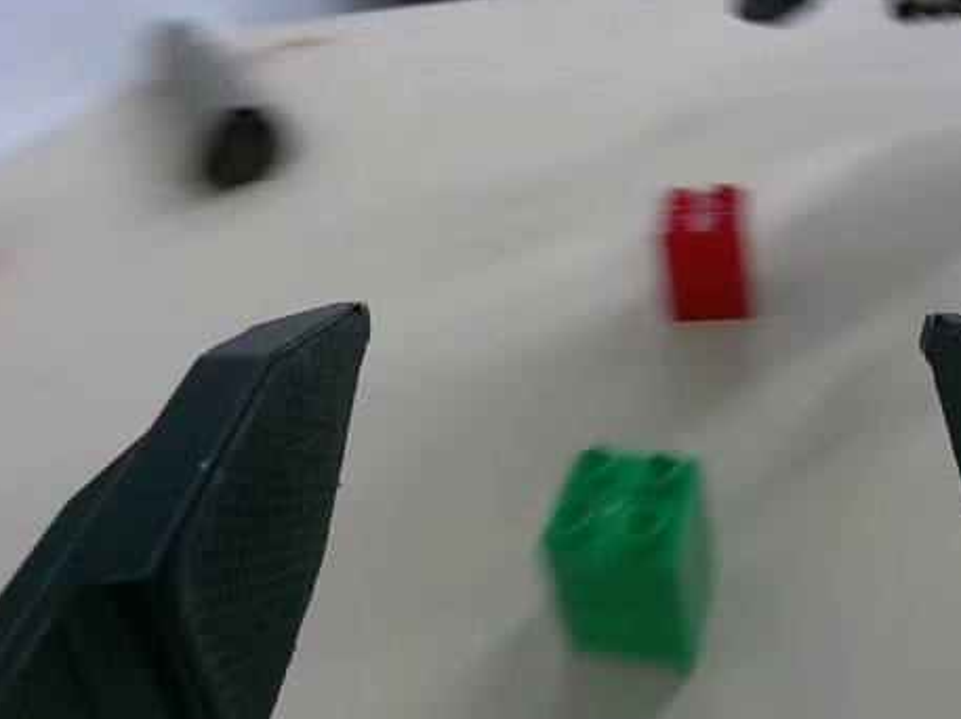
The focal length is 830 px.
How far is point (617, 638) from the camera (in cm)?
19.7
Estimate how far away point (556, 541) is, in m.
0.189
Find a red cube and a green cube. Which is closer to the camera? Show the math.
Red cube: pixel (703, 255), depth ≈ 30.6 cm
Green cube: pixel (634, 551), depth ≈ 18.3 cm
Depths: 18.3 < 30.6
Closer to the camera: green cube
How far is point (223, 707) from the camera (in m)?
0.064
